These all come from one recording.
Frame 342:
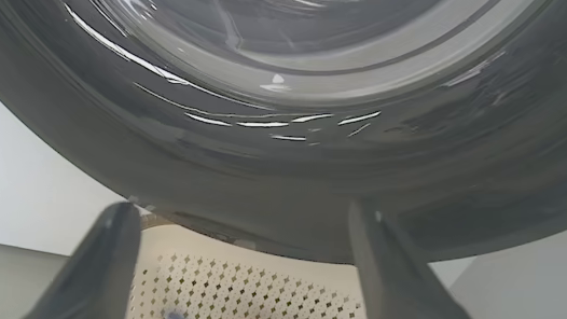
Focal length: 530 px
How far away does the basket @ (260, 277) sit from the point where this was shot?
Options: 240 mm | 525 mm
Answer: 525 mm
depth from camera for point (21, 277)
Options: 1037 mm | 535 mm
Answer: 535 mm
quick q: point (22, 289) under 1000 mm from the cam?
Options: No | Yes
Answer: Yes
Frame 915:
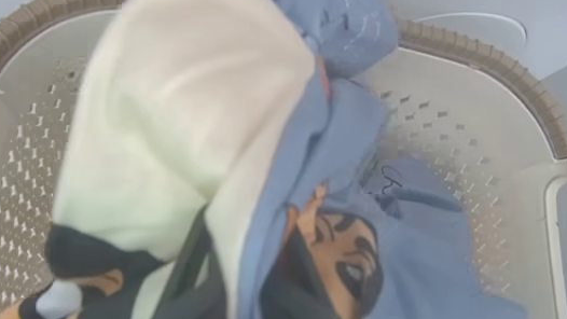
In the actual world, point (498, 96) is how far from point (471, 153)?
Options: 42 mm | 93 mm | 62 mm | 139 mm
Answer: 42 mm
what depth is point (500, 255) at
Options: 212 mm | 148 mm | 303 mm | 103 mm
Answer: 303 mm
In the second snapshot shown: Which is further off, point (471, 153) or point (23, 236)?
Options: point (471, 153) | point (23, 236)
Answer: point (471, 153)
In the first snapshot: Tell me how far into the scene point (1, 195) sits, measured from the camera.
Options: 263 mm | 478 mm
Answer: 478 mm
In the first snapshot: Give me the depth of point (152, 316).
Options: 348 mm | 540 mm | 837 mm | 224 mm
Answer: 540 mm
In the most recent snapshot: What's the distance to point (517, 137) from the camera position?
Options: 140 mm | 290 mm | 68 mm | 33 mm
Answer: 290 mm
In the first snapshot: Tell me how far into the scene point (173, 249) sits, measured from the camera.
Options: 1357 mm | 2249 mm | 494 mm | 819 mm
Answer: 494 mm
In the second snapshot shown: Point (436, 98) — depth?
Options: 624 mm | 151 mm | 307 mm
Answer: 307 mm
